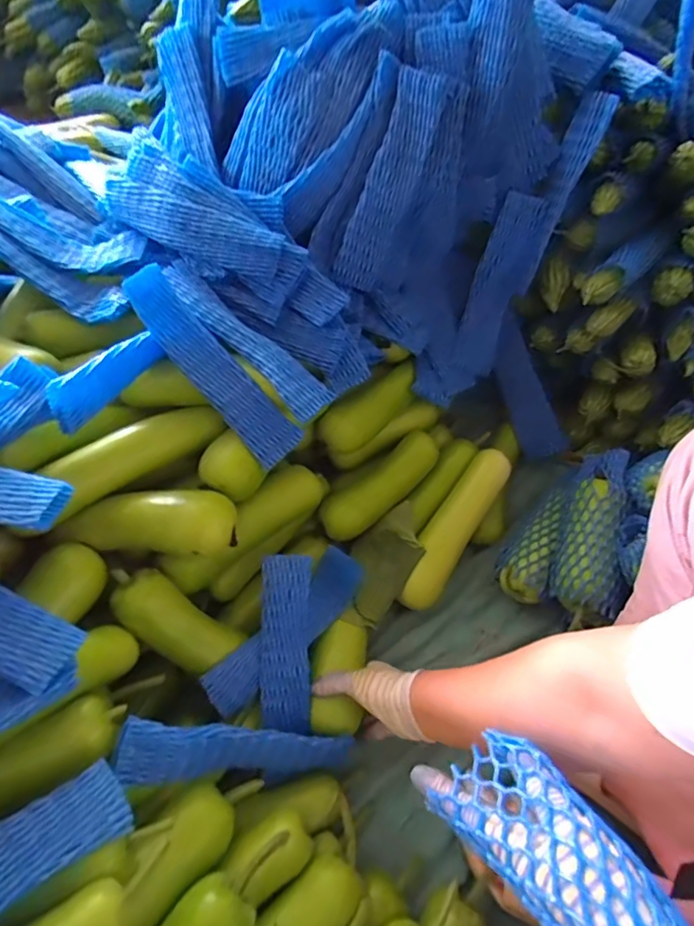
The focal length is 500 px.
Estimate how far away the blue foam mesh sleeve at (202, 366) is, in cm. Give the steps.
Endpoints: (131, 275), (287, 454)
True span ≈ 25.7 cm
Span in the image = √((287 - 131)² + (454 - 275)²) = 237 px
Distance from the camera = focal length · true span / span in the image = 500 · 25.7 / 237 = 54.2 cm
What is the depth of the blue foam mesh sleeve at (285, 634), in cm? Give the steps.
Endpoints: (285, 555), (284, 732)
True span ≈ 20.1 cm
Span in the image = √((285 - 284)² + (732 - 555)²) = 177 px
Distance from the camera = focal length · true span / span in the image = 500 · 20.1 / 177 = 56.8 cm
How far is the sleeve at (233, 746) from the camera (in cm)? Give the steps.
Endpoints: (115, 751), (349, 751)
True span ≈ 23.8 cm
Span in the image = 349 - 115 = 234 px
Distance from the camera = focal length · true span / span in the image = 500 · 23.8 / 234 = 50.9 cm
